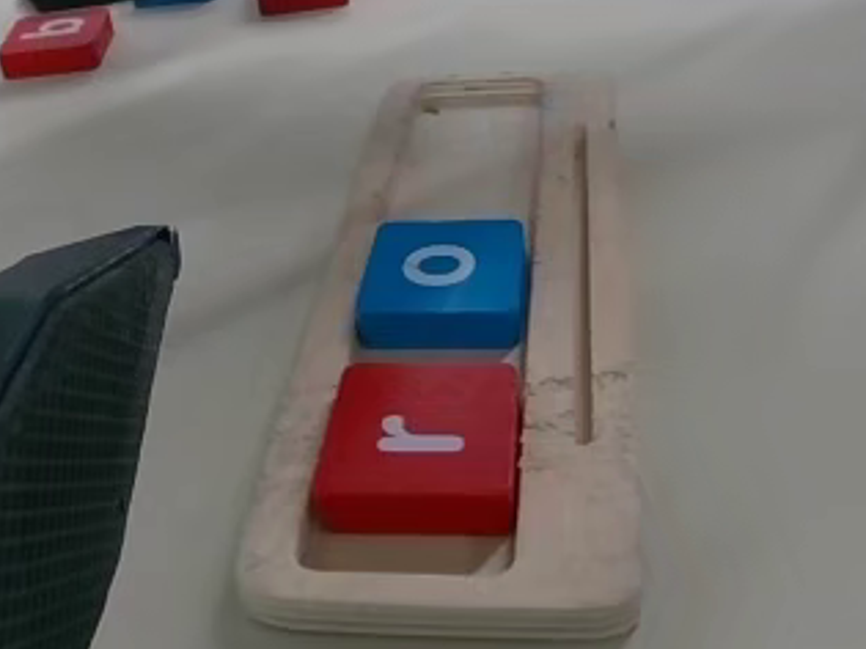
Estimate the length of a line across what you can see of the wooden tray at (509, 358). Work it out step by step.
Actual size ≈ 6.0 cm
Opposite edges: (298, 358), (630, 358)
Size in pixels = 630 - 298 = 332 px
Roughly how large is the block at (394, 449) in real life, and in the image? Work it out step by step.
Actual size ≈ 3.0 cm
Opposite edges: (323, 449), (518, 449)
Size in pixels = 518 - 323 = 195 px
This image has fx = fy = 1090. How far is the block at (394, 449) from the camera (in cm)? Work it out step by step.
Distance from the camera = focal length × actual size / size in pixels = 1090 × 3.0 / 195 = 16.8 cm
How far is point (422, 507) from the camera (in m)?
0.161
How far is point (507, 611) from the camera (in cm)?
14.9
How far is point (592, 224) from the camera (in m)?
0.224
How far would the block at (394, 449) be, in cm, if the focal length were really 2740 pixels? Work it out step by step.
Distance from the camera = focal length × actual size / size in pixels = 2740 × 3.0 / 195 = 42.2 cm
